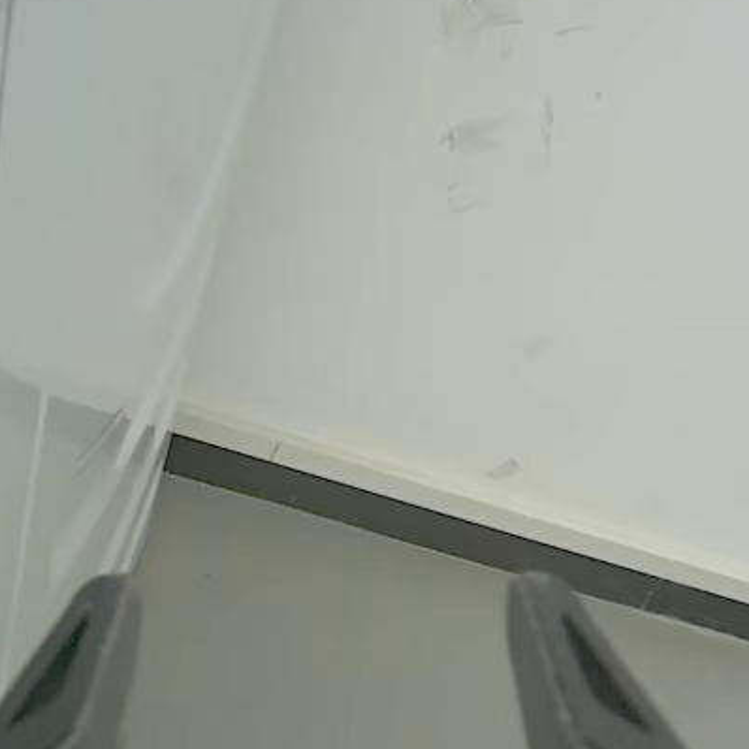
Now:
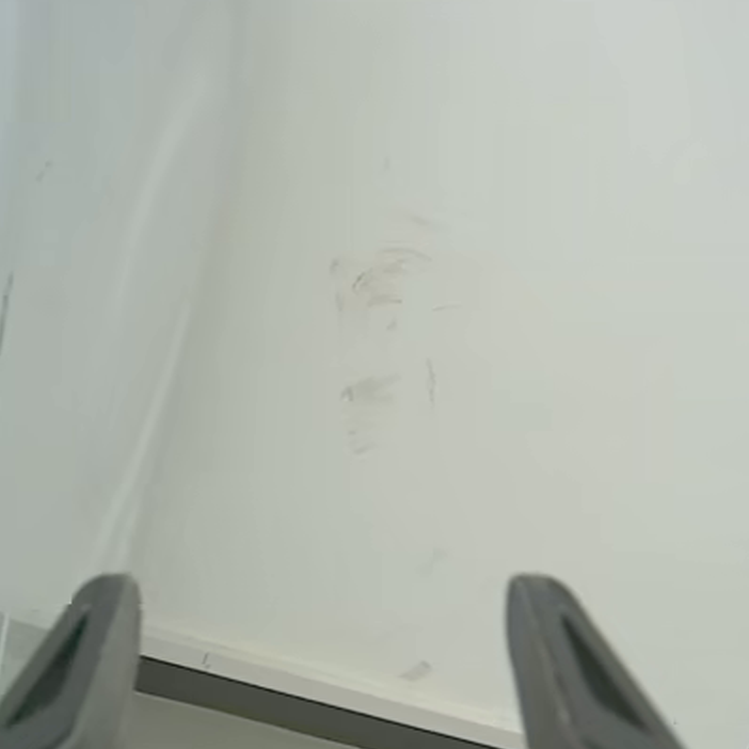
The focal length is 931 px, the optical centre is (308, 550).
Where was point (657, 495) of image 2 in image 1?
out of view
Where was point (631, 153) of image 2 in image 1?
out of view
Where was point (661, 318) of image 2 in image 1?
out of view
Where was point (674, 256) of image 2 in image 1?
out of view
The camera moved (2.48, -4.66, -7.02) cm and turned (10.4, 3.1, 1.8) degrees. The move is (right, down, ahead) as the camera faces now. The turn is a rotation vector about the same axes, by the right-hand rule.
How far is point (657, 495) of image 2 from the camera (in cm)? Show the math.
Match in image 1: out of view, so can't triangulate
Estimated depth: about 86.2 cm
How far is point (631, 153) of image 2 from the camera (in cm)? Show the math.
Match in image 1: out of view, so can't triangulate
Estimated depth: about 74.0 cm
